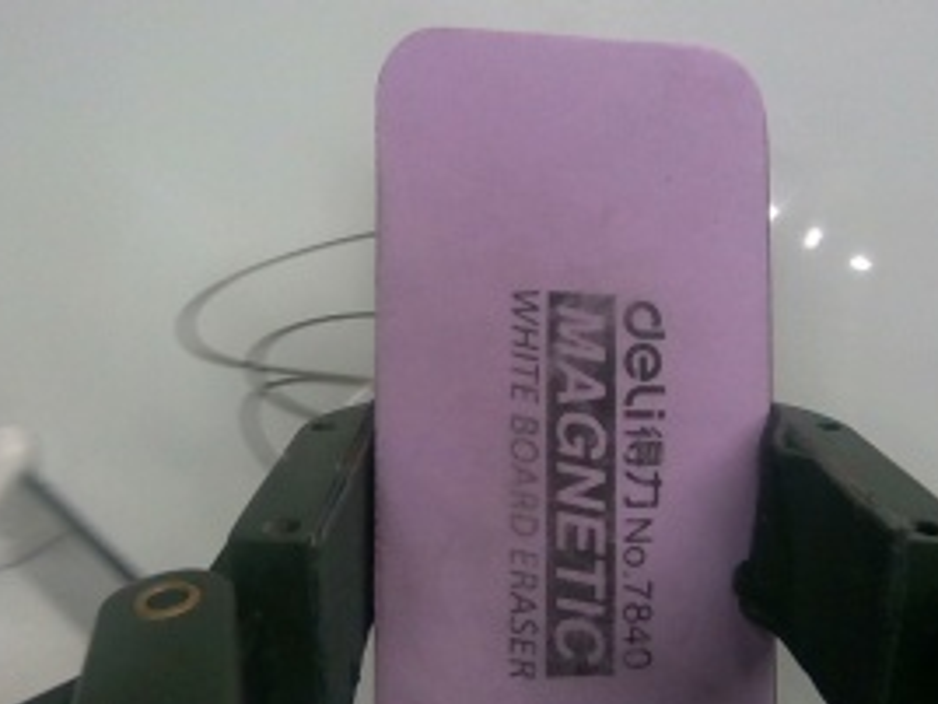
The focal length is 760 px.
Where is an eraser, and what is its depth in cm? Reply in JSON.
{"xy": [575, 663], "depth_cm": 8.8}
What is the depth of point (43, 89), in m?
0.17
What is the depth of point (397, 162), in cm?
8.8
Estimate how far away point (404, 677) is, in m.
0.09
